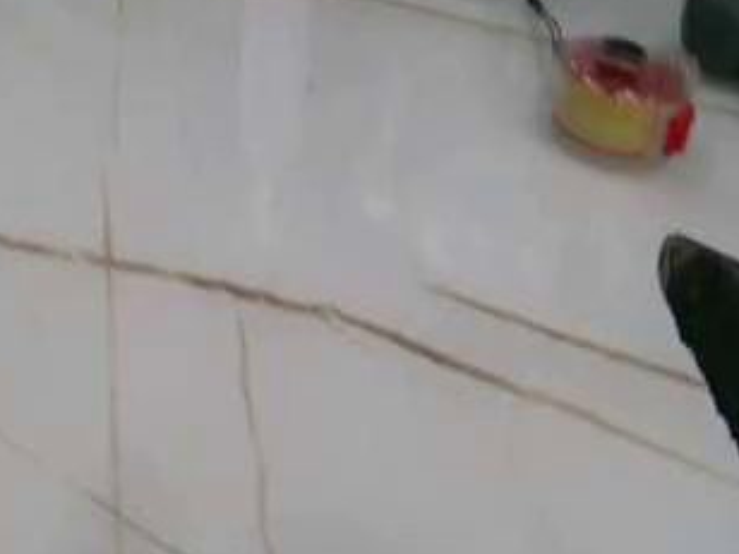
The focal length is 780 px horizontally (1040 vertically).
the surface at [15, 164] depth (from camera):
0.267 m
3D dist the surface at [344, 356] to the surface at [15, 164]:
0.136 m
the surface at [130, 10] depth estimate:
0.383 m
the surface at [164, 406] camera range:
0.202 m
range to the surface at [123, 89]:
0.320 m
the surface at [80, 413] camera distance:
0.194 m
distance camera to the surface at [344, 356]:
0.229 m
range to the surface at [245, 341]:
0.226 m
